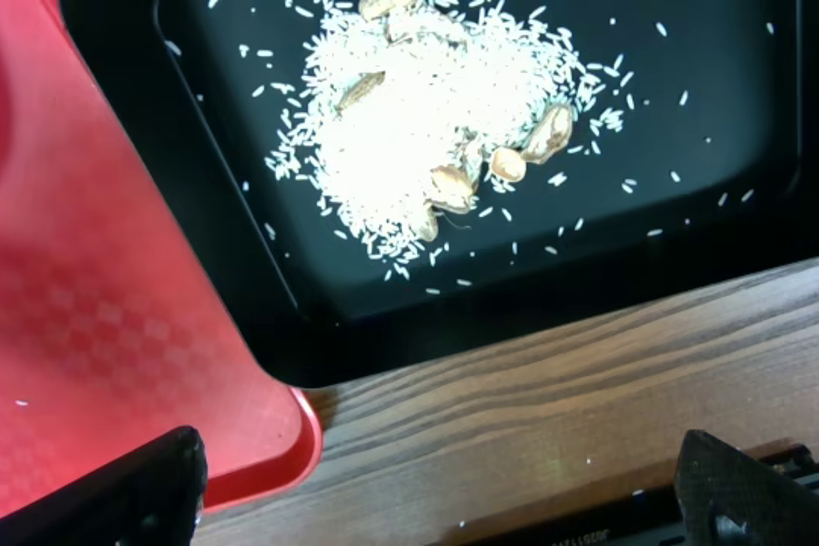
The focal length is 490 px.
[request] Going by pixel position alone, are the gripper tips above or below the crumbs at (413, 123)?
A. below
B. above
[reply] A.
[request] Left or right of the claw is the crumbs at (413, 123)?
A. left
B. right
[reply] A.
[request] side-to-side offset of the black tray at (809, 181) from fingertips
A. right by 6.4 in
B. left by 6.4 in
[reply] A.
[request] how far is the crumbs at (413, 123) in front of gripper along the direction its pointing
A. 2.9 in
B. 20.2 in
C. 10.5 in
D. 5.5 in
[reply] D.
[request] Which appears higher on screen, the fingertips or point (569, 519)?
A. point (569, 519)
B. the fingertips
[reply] B.
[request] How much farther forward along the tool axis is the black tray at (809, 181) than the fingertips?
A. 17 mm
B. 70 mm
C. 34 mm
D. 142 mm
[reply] D.
